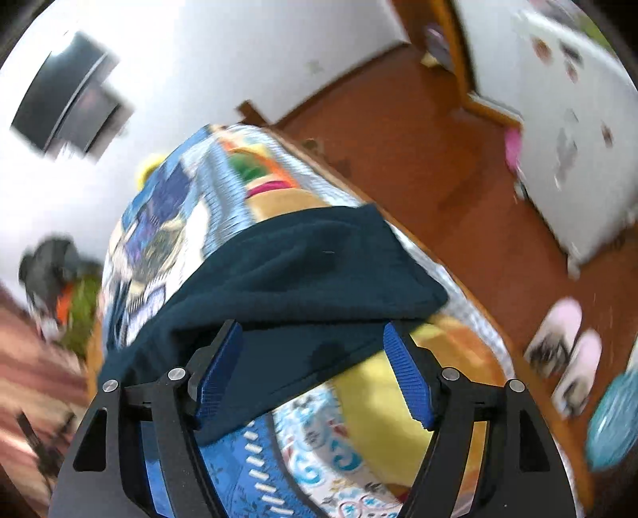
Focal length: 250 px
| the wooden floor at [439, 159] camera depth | 83 centimetres |
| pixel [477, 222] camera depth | 68 centimetres |
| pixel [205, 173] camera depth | 49 centimetres |
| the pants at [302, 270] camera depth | 19 centimetres |
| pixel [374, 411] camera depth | 12 centimetres |
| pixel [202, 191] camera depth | 47 centimetres |
